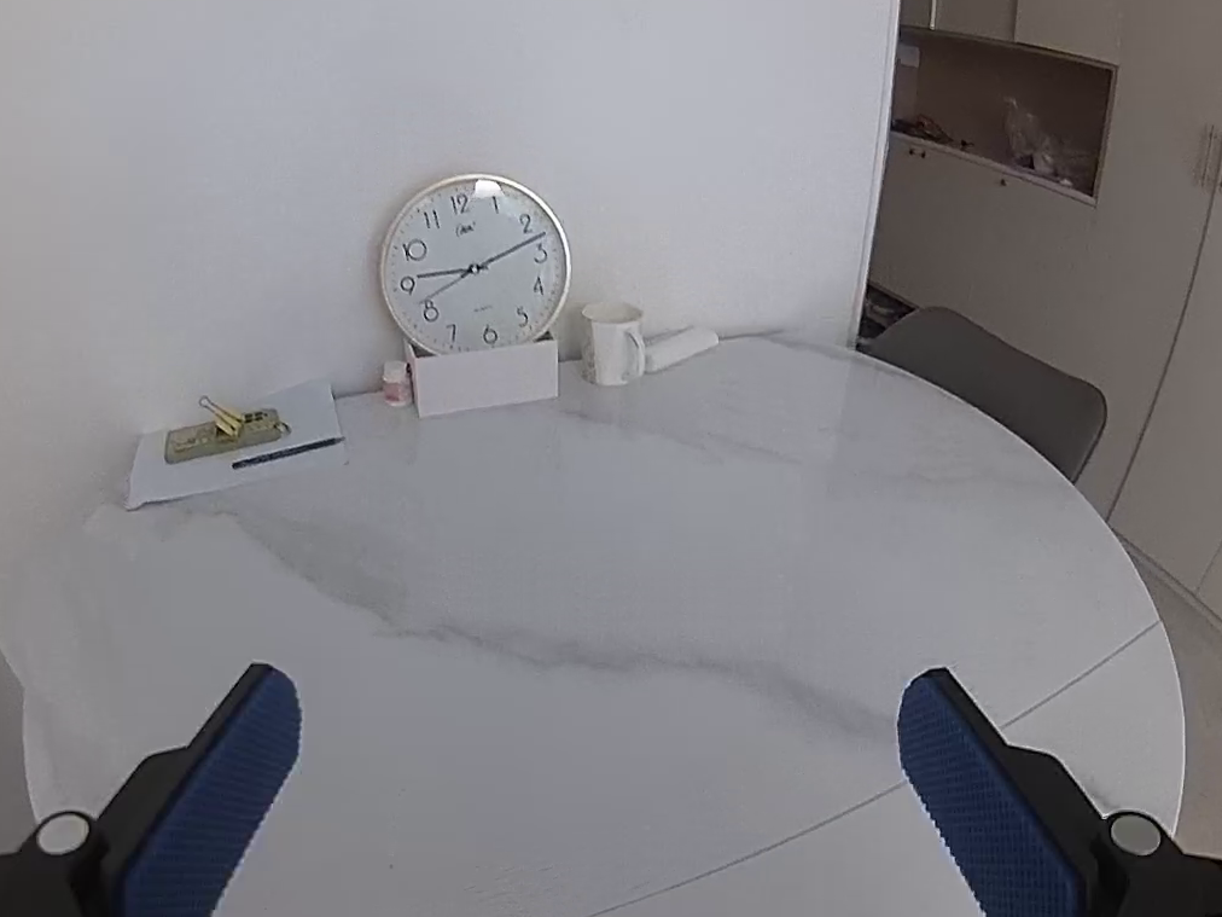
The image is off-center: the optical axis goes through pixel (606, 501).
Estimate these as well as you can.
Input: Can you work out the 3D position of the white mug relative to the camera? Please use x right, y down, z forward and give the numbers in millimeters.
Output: (23, -191, 1010)
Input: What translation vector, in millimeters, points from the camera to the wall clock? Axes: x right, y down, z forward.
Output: (-163, -308, 948)
